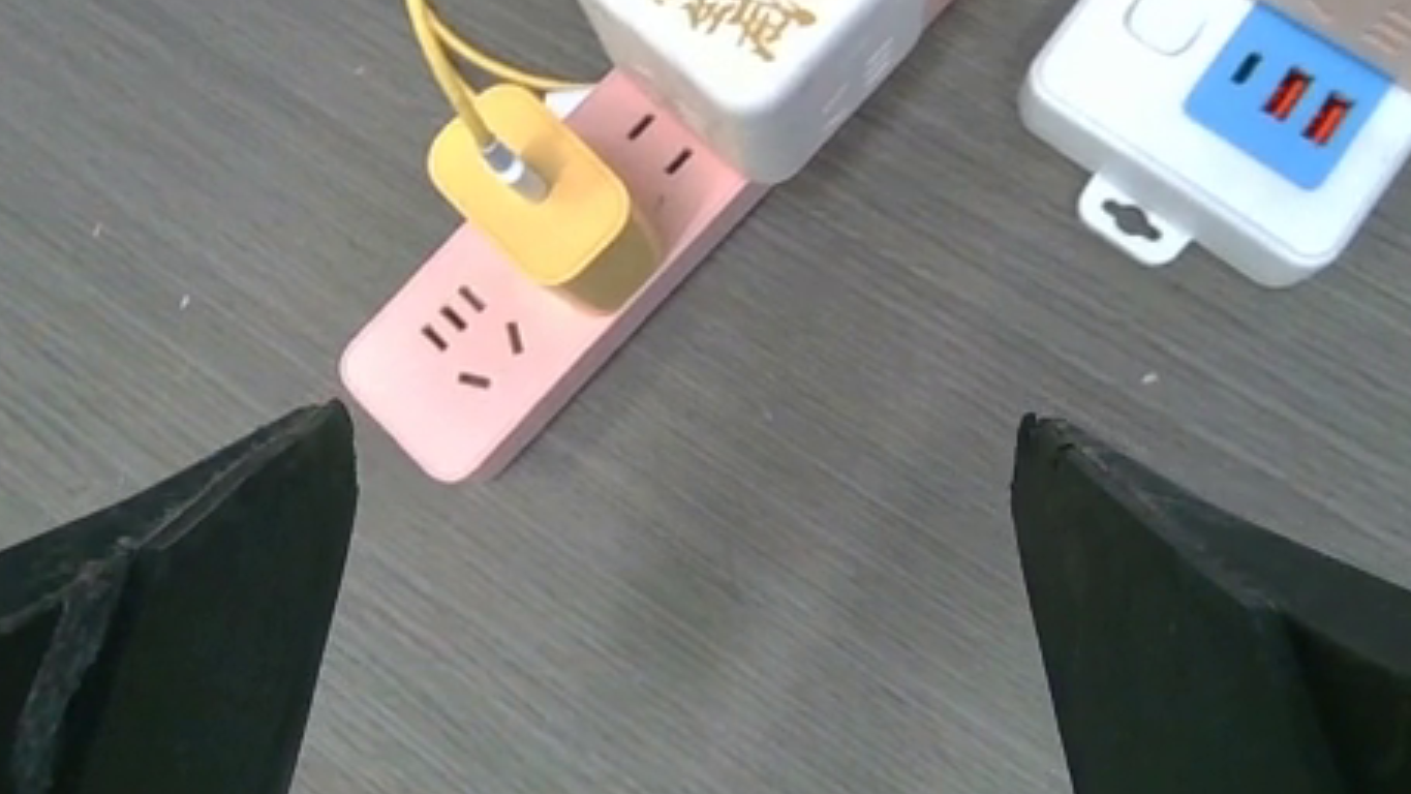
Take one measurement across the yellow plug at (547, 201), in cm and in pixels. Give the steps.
Physical size ≈ 2.8 cm
Edges: (499, 251), (597, 152)
Apparent size = √((597 - 499)² + (251 - 152)²) = 139 px
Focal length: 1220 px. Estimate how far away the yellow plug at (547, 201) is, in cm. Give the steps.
Depth = focal length × physical size / apparent size = 1220 × 2.8 / 139 = 24.6 cm
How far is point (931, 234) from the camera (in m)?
0.30
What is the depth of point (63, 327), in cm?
32.9
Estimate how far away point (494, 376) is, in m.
0.28
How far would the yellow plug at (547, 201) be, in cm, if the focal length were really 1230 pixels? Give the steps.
Depth = focal length × physical size / apparent size = 1230 × 2.8 / 139 = 24.8 cm
